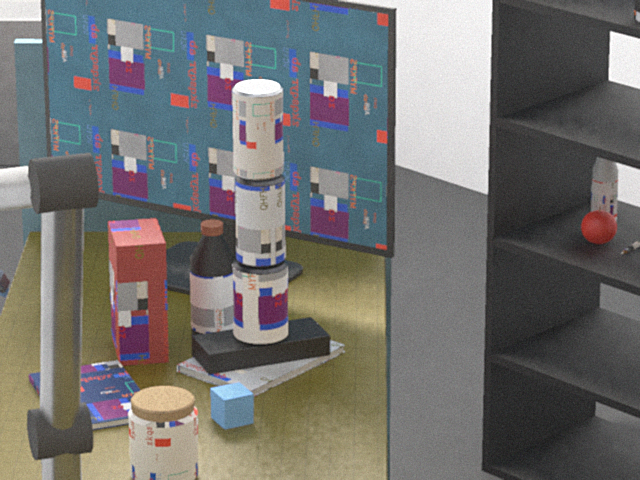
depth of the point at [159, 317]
3.55 meters
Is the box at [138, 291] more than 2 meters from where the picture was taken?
Yes
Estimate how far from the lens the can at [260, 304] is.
3.50 meters
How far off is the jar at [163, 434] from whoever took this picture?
3.19 meters
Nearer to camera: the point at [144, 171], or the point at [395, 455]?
The point at [144, 171]
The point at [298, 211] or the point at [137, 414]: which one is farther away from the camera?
The point at [298, 211]
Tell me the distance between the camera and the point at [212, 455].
3.31 meters
